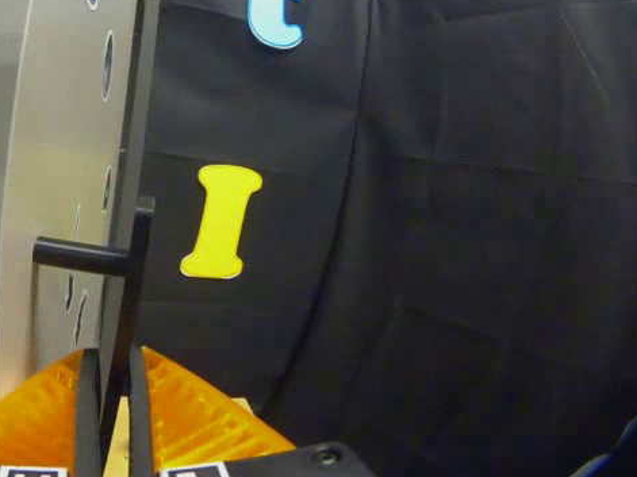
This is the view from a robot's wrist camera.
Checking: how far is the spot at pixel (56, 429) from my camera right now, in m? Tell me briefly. The depth of the spot at pixel (56, 429) is 0.082 metres.
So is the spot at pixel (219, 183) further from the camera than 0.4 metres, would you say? Yes
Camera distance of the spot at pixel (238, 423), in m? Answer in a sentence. From the viewpoint of this photo, the spot at pixel (238, 423) is 0.101 metres away.
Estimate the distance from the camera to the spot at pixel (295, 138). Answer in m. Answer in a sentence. From the look of it, the spot at pixel (295, 138) is 0.996 metres from the camera.
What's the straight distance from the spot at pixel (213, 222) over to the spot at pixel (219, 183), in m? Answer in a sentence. The distance separating the spot at pixel (213, 222) and the spot at pixel (219, 183) is roughly 0.100 metres.
